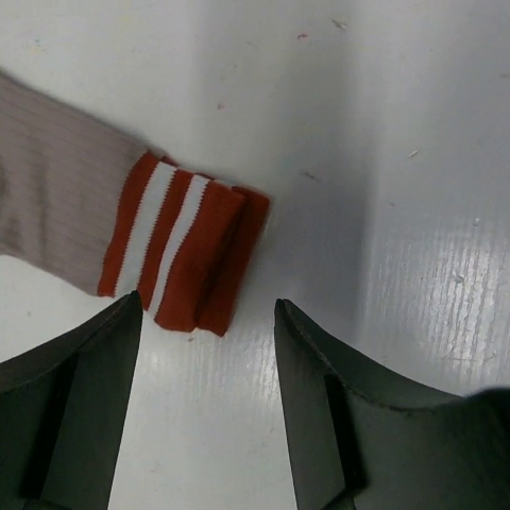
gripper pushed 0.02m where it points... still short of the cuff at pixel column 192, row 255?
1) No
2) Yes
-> 2)
